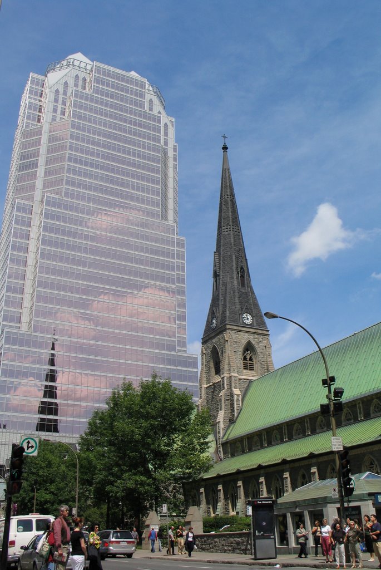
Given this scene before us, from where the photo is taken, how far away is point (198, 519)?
37.3 metres

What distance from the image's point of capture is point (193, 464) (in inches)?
1785

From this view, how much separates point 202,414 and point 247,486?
780 cm

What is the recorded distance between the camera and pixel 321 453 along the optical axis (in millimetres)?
40625

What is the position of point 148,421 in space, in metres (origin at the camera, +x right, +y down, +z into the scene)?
(-3.47, 11.31, 45.91)

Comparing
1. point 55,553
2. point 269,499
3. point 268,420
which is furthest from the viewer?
point 268,420

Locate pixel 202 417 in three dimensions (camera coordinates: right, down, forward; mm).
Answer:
(1038, 11794, 49094)

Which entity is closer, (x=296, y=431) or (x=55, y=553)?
(x=55, y=553)

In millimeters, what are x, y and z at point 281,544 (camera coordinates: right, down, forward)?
(4920, 13994, 29781)

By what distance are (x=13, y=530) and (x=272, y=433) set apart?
36369mm

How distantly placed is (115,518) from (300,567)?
45693 millimetres

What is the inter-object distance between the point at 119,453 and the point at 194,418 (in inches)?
288

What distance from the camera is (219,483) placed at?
2162 inches

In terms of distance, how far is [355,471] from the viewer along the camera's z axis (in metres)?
38.6

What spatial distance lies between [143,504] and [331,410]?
31.1m

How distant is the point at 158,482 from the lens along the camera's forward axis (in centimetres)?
4397

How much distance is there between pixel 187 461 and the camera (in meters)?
45.1

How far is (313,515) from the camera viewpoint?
28328 mm

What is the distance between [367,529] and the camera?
20.1 meters

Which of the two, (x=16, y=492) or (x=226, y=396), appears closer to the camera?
(x=16, y=492)

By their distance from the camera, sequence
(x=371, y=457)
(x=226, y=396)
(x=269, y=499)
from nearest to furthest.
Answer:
(x=269, y=499) → (x=371, y=457) → (x=226, y=396)

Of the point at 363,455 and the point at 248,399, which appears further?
the point at 248,399

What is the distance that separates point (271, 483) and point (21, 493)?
3391 centimetres
